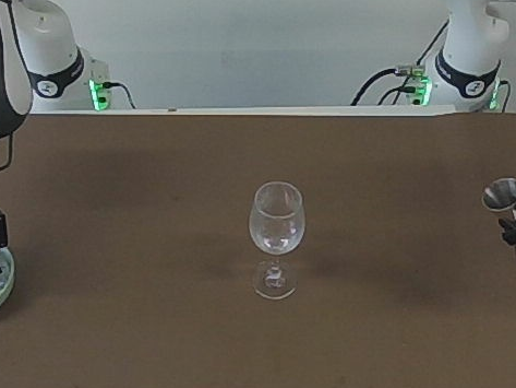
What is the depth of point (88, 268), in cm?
104.3
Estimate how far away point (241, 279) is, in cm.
103.8
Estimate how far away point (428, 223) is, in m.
1.109
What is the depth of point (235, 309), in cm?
100.4
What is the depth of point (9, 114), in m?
0.795
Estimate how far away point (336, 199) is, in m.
1.136
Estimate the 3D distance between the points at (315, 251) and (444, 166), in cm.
30.1
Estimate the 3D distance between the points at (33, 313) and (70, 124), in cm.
39.4
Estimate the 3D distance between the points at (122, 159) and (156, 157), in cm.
5.9
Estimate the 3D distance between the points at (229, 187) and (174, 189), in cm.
9.5
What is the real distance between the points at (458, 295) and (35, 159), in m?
0.751
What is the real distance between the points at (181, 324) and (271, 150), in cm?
37.8
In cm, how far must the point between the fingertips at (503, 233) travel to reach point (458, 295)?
21.3
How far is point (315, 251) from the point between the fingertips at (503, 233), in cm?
32.1
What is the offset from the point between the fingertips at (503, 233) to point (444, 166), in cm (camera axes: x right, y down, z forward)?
2.1, -12.3, 34.7
